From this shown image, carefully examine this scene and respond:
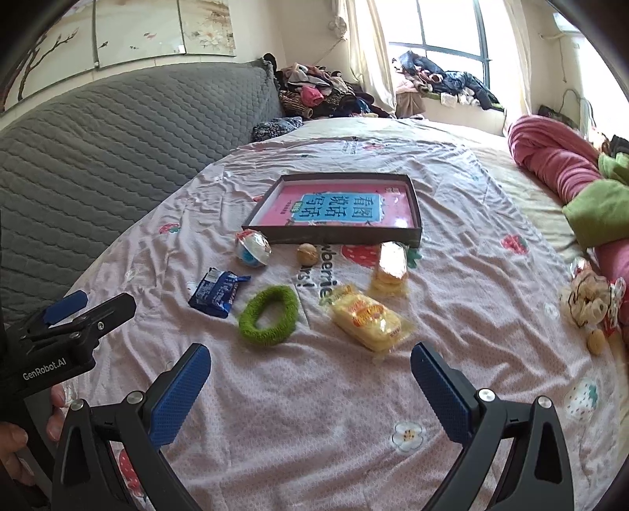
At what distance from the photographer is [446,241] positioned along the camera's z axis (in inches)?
13.77

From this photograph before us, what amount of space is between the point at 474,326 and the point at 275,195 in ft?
1.54

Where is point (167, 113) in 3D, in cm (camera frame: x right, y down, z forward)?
(-57.1, -63.6, 66.2)

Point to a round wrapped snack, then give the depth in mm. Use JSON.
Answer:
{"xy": [253, 247], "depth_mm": 343}

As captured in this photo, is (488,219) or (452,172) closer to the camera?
(488,219)

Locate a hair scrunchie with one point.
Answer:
(587, 300)

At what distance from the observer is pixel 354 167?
596mm

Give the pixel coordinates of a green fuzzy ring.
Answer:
(269, 315)

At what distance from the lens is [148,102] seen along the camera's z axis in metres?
0.57

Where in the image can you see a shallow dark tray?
(412, 204)

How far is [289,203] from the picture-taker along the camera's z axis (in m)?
0.51

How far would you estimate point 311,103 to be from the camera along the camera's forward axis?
148.3cm

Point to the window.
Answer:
[452,27]

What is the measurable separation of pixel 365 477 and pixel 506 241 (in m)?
0.42

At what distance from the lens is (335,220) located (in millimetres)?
427

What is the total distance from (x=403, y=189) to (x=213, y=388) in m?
0.51

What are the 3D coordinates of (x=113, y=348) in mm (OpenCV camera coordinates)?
(-299, 110, 258)

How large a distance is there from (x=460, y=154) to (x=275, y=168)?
0.63 meters

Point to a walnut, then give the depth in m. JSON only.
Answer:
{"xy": [306, 254], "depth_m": 0.345}

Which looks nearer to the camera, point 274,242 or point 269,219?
point 274,242

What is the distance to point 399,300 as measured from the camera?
26.5cm

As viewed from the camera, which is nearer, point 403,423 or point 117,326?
point 117,326

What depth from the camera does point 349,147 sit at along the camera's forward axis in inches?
30.30
